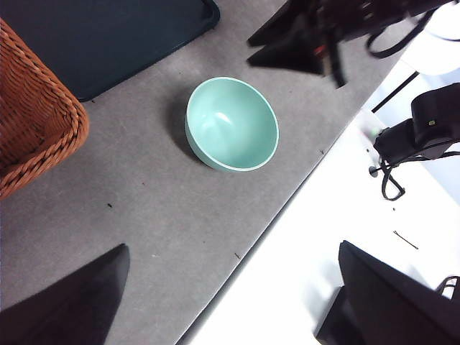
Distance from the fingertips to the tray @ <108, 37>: 0.377 meters.
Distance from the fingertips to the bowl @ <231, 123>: 0.337 meters.
